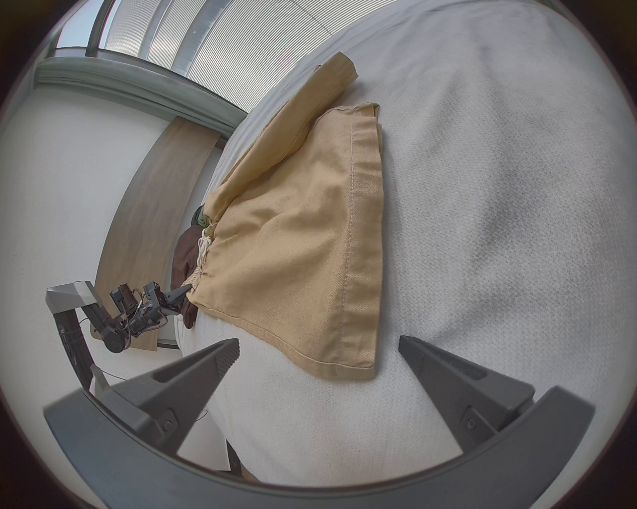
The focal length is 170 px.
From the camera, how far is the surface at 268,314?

15.1 cm

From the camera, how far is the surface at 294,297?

13.2 cm

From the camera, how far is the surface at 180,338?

57.6 cm

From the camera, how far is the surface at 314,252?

12.5 cm

